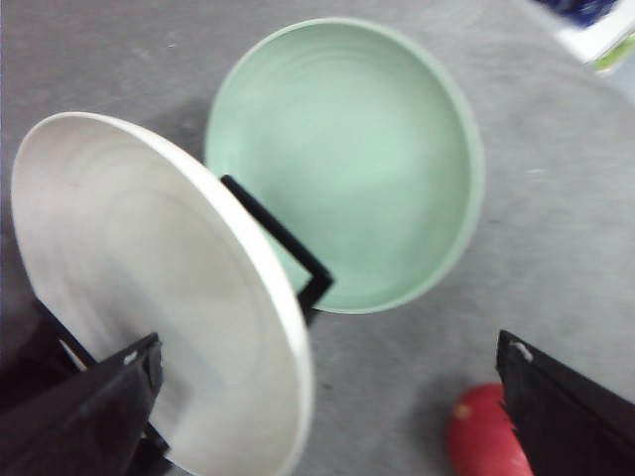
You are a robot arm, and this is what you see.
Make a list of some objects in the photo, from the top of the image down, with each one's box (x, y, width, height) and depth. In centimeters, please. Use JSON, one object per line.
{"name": "light green plate", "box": [205, 19, 279, 294], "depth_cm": 33.4}
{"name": "red apple", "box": [446, 384, 87, 92], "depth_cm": 30.3}

